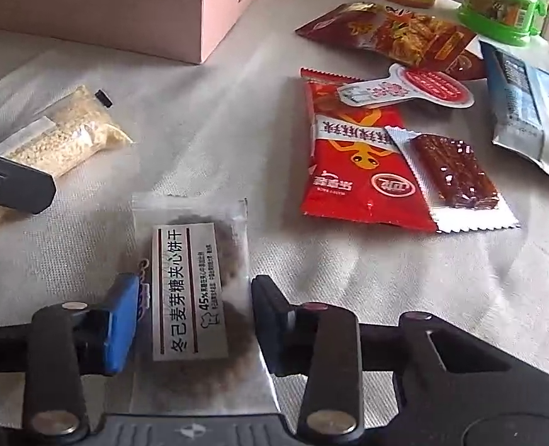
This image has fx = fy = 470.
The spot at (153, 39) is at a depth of 289 mm.
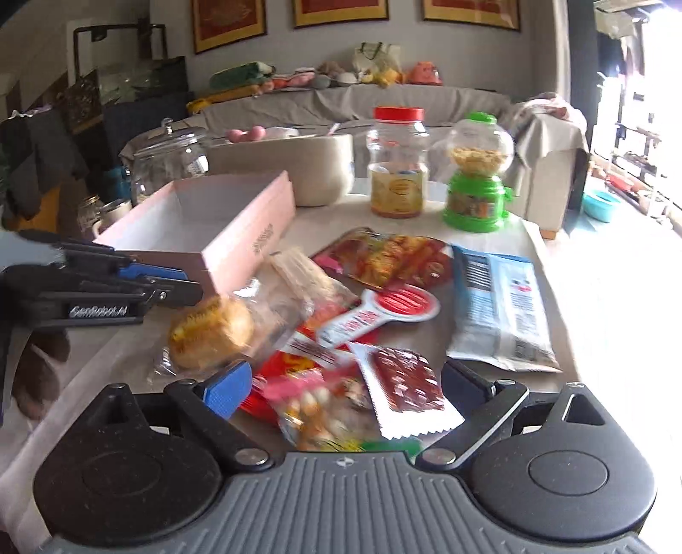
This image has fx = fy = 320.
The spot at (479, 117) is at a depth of 330 mm.
